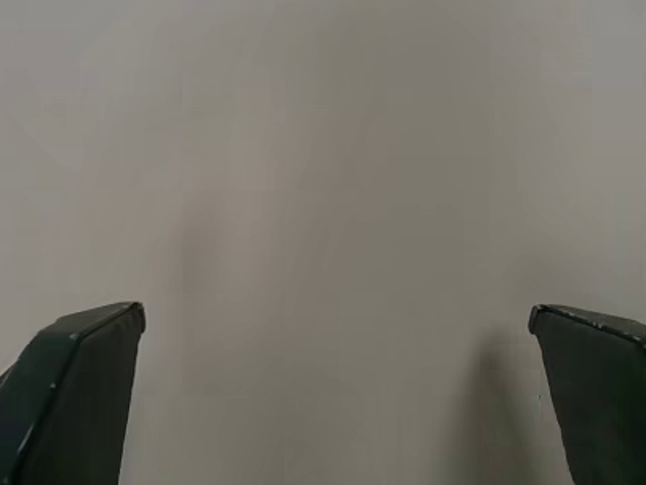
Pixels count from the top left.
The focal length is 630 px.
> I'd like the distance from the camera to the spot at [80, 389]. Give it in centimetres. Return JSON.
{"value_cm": 7.0}
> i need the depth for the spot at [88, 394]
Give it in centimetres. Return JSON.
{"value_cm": 7.3}
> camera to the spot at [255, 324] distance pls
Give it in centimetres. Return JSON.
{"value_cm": 13.0}
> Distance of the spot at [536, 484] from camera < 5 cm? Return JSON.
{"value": false}
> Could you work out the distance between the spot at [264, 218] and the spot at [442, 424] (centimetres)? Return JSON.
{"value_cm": 5.7}
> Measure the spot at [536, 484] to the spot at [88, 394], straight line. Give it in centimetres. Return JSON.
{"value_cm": 7.2}
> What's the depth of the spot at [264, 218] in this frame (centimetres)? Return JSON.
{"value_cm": 13.7}
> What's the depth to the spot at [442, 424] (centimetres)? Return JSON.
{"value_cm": 11.1}
